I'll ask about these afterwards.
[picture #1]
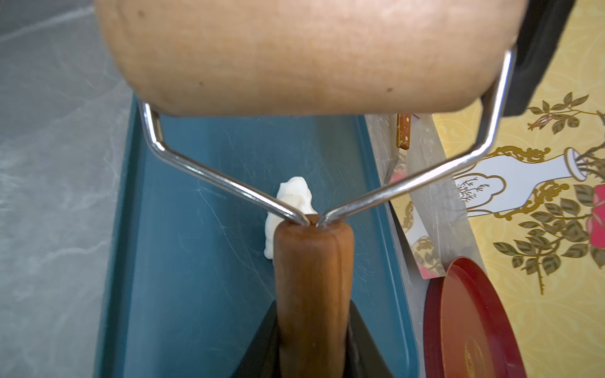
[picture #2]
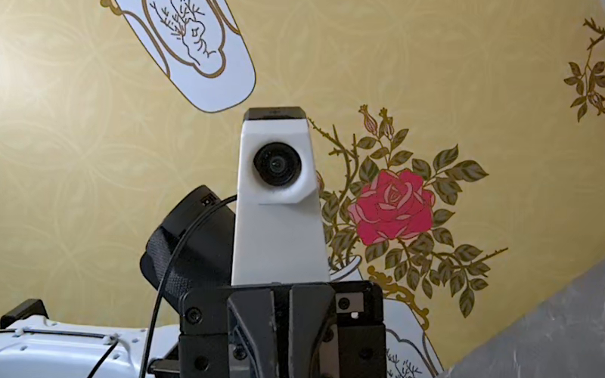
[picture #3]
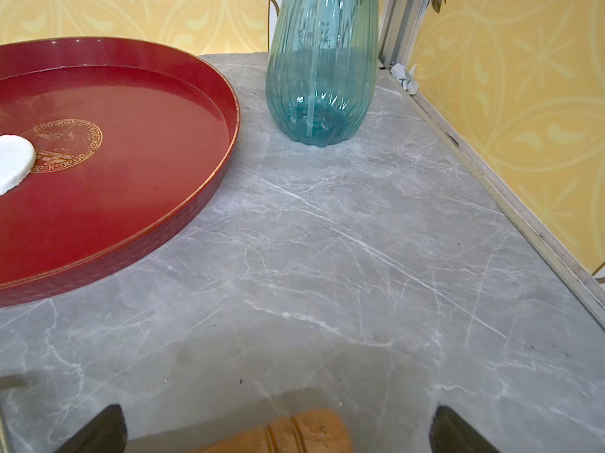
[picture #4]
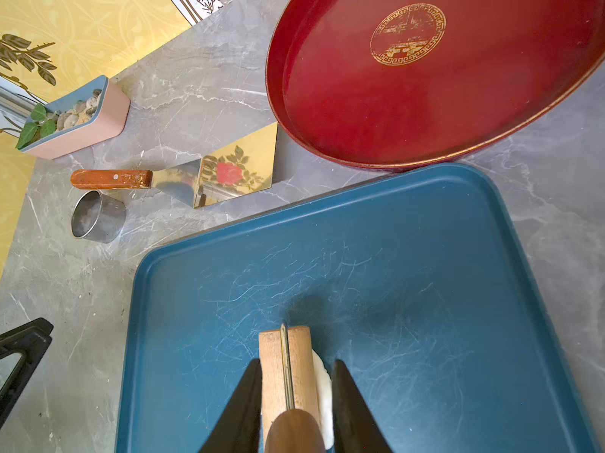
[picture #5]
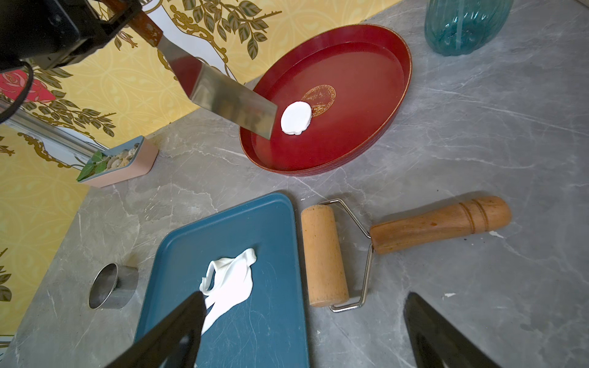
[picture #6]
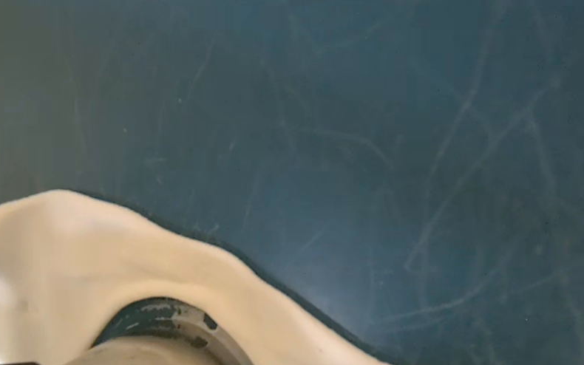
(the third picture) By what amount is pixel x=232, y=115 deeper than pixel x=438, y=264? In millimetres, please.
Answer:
53
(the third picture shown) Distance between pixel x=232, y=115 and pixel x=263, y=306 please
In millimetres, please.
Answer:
164
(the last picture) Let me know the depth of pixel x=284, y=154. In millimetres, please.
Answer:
103
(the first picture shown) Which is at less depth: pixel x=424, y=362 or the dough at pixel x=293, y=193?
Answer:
dough at pixel x=293, y=193
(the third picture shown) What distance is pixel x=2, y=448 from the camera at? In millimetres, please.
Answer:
118
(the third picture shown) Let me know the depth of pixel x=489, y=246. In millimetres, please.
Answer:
234
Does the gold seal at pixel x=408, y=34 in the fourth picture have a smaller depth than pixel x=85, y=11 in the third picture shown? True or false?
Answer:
True.
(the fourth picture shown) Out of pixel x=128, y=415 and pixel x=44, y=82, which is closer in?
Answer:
pixel x=128, y=415
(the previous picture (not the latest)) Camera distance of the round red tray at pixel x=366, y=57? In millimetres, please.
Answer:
364
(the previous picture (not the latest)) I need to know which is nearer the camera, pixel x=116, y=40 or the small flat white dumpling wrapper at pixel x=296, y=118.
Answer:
small flat white dumpling wrapper at pixel x=296, y=118
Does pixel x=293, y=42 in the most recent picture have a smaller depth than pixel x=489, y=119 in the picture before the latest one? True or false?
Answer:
True.
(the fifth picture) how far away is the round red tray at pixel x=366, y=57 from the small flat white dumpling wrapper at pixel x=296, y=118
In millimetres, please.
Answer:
158
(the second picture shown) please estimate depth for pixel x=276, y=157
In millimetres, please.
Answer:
240
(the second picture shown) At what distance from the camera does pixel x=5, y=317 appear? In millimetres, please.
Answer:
450
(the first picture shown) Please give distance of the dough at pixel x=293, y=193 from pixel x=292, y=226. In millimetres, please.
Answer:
121
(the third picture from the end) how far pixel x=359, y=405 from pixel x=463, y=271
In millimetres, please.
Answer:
160
